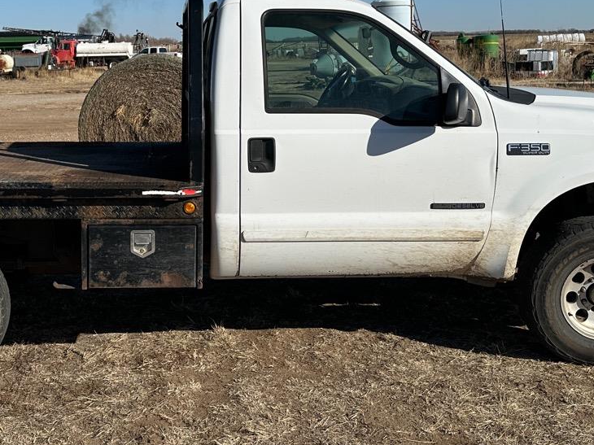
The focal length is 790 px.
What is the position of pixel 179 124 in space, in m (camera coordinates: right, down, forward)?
(-1.30, -1.08, 8.58)

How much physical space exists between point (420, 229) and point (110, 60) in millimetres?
43113

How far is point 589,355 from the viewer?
4.67m

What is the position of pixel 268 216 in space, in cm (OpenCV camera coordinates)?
(-15, -3, 426)

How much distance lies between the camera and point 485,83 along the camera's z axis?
4666 mm

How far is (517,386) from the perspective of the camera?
4.45m

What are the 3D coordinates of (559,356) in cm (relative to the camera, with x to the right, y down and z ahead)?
(144, 73, 473)

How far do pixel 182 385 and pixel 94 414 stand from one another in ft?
1.77

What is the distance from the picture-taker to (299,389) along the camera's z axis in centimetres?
433

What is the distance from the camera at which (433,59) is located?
13.9 ft

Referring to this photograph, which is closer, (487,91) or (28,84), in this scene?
(487,91)

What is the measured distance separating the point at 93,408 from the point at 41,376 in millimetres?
515

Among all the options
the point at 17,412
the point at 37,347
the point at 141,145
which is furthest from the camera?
the point at 141,145

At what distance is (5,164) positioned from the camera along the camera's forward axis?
459 centimetres

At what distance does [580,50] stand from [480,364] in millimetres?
33824

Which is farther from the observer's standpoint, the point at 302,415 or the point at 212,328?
the point at 212,328

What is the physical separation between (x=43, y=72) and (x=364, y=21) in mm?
38516

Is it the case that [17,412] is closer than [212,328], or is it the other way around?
[17,412]

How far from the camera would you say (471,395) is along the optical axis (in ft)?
14.2

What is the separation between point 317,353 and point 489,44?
25.9 m

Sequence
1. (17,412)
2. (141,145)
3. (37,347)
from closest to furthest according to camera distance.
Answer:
1. (17,412)
2. (37,347)
3. (141,145)

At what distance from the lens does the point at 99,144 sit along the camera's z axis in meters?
5.74

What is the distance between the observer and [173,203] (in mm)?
4063
